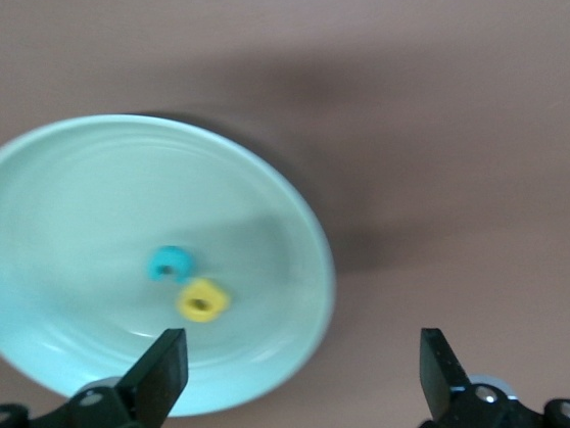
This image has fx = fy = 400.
How wide is the teal c-curve, for grasping purposes in centimeters? Leave out the unit.

2.5

What's the 3D distance the yellow blocky letter located at (202, 299) to the teal c-curve located at (169, 263) in centimeters? Leave out the unit.

3.3

